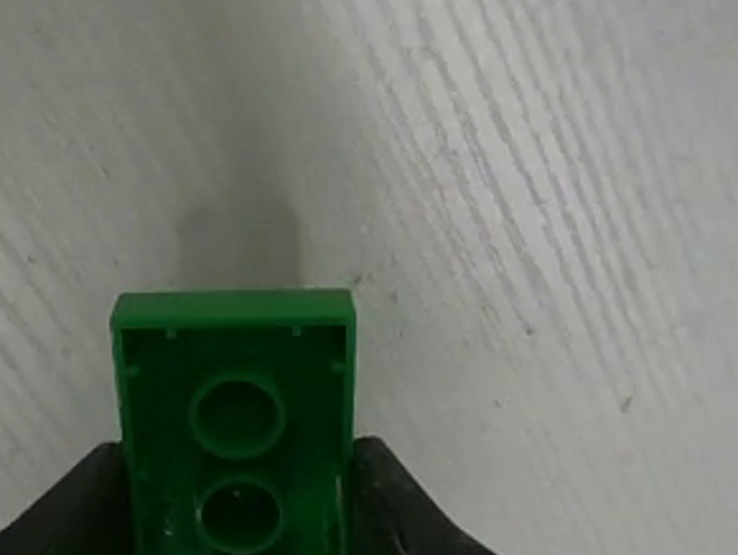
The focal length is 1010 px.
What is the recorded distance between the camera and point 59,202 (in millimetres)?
146

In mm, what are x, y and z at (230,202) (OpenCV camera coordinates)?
(-21, -11, 149)

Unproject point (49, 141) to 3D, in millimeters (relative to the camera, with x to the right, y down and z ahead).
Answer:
(-46, -20, 143)

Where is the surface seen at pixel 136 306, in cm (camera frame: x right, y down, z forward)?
(-3.1, 0.4, 13.3)

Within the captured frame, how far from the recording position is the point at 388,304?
15.7cm

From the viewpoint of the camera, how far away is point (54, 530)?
10.2 centimetres

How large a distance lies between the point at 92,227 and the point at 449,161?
5.4 centimetres

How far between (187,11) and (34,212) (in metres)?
0.037

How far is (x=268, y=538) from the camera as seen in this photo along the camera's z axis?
0.138 meters

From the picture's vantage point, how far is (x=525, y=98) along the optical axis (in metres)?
0.149

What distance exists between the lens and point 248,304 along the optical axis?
0.133 meters

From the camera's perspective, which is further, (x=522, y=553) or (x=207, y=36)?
(x=522, y=553)

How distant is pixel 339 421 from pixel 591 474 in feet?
0.178

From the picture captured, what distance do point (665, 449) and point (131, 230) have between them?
0.095 metres

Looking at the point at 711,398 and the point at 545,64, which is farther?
the point at 711,398

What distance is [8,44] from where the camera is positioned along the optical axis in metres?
0.138

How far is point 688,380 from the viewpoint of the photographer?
0.549 feet

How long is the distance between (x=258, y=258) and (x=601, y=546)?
0.262 ft

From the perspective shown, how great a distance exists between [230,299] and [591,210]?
57mm

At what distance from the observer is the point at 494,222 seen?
0.154m
